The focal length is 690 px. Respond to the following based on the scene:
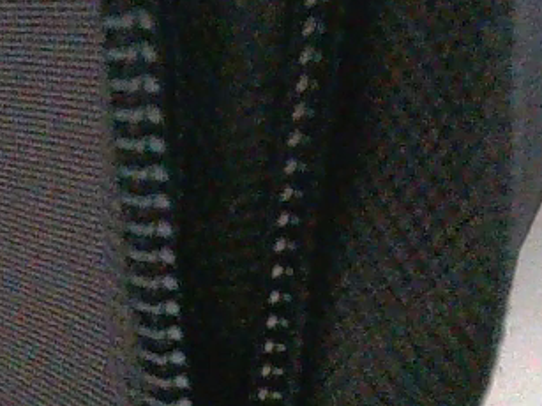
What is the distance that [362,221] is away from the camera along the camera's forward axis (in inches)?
2.47

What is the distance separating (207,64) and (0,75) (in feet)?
0.36

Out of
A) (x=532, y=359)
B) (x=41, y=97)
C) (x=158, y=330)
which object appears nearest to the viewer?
(x=158, y=330)

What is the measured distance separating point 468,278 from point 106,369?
10.1 centimetres

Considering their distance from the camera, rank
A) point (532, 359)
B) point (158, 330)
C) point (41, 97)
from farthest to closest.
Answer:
point (41, 97) > point (532, 359) > point (158, 330)

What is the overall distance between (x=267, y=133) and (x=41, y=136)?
100 mm

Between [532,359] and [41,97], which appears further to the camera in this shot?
[41,97]

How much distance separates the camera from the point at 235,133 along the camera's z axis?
6.2 cm

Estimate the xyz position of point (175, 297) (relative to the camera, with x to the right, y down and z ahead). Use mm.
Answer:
(-8, 8, 59)

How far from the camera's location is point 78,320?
0.487ft

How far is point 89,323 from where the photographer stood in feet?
0.48

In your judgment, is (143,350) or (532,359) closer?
(143,350)

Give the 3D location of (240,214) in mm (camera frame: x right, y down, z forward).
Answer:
(-3, 1, 62)

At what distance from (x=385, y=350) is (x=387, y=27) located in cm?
2.9

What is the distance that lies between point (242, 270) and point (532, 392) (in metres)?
0.08

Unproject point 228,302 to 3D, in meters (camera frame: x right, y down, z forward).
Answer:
(-0.004, 0.009, 0.062)

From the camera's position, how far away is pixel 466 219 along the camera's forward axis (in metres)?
0.06

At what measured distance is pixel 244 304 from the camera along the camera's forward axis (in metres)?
0.06

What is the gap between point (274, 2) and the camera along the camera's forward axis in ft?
0.21

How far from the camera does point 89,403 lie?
146 mm

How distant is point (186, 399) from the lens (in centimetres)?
5.9

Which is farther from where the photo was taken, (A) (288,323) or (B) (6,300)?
(B) (6,300)
